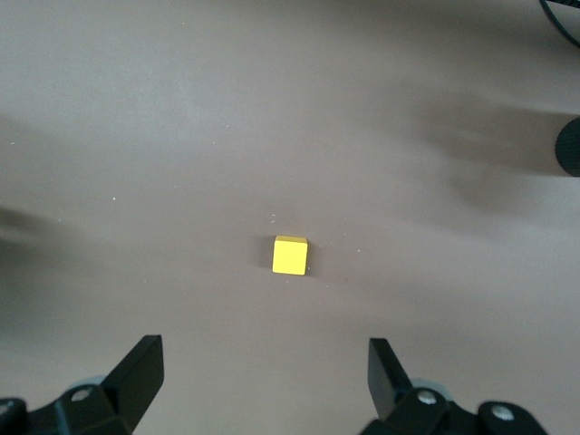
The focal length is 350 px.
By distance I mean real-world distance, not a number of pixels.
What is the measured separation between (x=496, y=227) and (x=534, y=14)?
0.328m

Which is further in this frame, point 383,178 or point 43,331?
point 43,331

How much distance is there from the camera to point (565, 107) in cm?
54.1

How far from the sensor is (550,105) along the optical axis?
0.542 metres

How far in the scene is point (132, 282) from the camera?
0.599 metres

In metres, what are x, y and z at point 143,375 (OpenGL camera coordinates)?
(-0.056, -0.059, -0.131)

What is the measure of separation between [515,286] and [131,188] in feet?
2.159

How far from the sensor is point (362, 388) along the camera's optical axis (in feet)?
1.999

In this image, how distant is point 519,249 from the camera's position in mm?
571

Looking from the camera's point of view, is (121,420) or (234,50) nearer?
(121,420)

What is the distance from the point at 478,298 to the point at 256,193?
408 millimetres

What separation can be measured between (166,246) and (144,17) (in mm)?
365

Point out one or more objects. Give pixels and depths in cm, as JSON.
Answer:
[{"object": "block", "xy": [290, 256], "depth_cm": 53.4}]

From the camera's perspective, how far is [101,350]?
616 mm

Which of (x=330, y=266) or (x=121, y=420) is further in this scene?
(x=330, y=266)

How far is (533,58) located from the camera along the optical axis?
53.4cm

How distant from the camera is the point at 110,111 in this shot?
1.851ft

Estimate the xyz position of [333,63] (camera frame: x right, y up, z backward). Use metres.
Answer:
(0.064, 0.242, -0.545)
